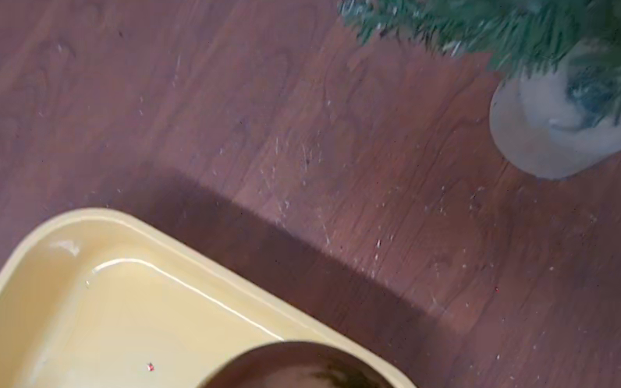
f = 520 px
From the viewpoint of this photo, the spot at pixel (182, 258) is 283 mm away.
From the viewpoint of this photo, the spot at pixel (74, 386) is 316 mm away.
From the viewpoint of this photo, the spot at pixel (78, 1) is 367 mm away.
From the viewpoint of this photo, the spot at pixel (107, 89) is 355 mm away.
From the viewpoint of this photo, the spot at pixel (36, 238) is 270 mm away.
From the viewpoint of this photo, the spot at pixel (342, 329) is 327 mm away.
